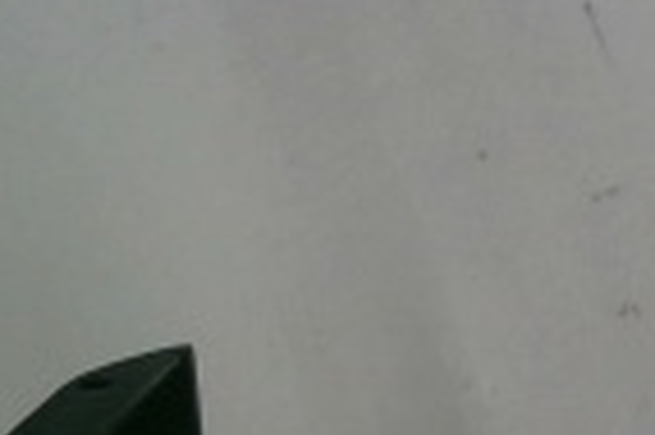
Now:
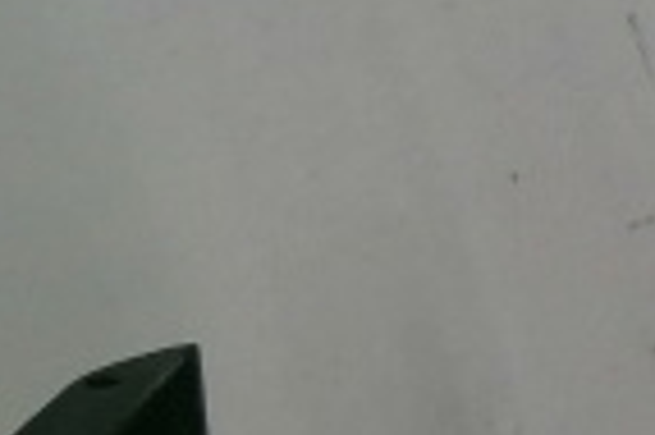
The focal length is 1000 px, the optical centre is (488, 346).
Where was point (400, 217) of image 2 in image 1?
[376, 195]
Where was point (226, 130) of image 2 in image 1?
[209, 119]
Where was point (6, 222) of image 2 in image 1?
[2, 210]
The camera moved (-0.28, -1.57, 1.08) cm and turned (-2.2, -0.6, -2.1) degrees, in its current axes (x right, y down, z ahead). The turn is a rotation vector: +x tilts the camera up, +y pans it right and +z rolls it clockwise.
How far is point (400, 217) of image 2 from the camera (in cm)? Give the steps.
In image 1: (376, 195)
Lens distortion: small
With the camera's turn undone = (376, 195) rotated by (2.2, 0.6, 2.1) degrees = (392, 152)
Shift in y = 152 - 217 = -65 px
Pixels from centre = 152 - 346 = -194 px
Depth = (focal length * move down - pixels from centre * move ahead) / shift = (1000 * (-1.57) - (-194) * 1.08) / (-65) = (-1570 - (-209.52)) / (-65) = -1360.48 / (-65) = 20.9 cm
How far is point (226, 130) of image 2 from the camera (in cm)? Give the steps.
In image 1: (209, 119)
Lens distortion: small
With the camera's turn undone = (209, 119) rotated by (2.2, 0.6, 2.1) degrees = (227, 69)
Shift in y = 69 - 130 = -61 px
Pixels from centre = 69 - 346 = -277 px
Depth = (focal length * move down - pixels from centre * move ahead) / shift = (1000 * (-1.57) - (-277) * 1.08) / (-61) = (-1570 - (-299.16)) / (-61) = -1270.84 / (-61) = 20.8 cm
